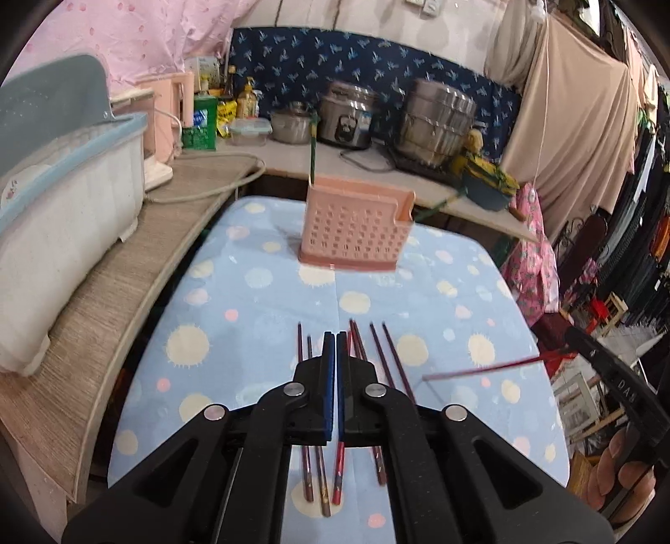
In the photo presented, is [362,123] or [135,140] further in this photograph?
[362,123]

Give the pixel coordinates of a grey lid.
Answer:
[59, 98]

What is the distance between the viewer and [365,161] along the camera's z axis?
2.876ft

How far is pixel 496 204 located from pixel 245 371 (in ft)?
3.227

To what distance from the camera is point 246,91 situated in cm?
84.2

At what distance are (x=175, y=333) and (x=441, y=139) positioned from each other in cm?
95.0

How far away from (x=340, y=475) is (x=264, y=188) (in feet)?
2.398

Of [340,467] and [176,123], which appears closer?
[340,467]

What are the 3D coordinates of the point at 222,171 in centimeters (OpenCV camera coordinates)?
(-27.1, -23.8, 54.0)

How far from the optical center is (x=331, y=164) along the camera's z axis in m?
0.773

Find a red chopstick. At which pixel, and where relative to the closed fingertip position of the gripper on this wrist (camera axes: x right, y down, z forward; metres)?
[338,477], offset (0.003, 0.191, 0.085)

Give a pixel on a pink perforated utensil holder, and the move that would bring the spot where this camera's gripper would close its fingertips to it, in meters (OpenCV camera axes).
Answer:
[356, 228], offset (0.034, -0.104, 0.284)

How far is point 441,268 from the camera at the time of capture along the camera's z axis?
1.743 feet

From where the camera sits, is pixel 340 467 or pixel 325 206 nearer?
pixel 340 467

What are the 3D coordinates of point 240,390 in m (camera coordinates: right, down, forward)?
(-0.114, 0.143, 0.270)

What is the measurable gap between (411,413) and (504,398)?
390mm

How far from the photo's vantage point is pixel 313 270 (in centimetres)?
44.9

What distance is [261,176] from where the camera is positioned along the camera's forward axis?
696mm

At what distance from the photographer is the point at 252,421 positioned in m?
0.061

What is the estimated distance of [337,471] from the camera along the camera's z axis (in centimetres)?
22.1

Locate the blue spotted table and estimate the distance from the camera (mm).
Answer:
(260,318), 354 mm
